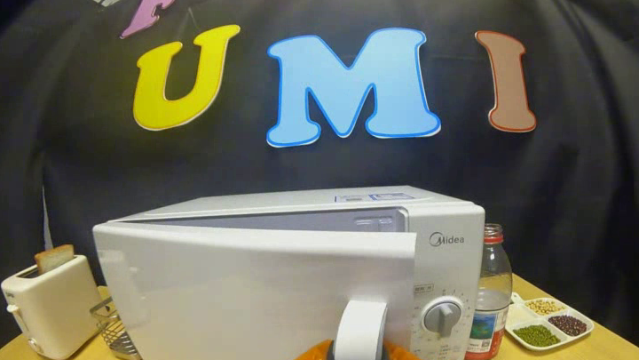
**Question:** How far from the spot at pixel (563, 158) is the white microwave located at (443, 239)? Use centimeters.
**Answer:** 56.3 cm

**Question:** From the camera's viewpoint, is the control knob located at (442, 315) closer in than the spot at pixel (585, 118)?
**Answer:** yes

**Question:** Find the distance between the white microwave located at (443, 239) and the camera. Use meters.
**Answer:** 0.229 m

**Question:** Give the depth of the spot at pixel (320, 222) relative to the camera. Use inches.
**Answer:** 9.8 in

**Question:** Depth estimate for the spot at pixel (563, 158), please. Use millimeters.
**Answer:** 516 mm

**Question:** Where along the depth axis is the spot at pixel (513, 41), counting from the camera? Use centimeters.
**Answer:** 53.4 cm

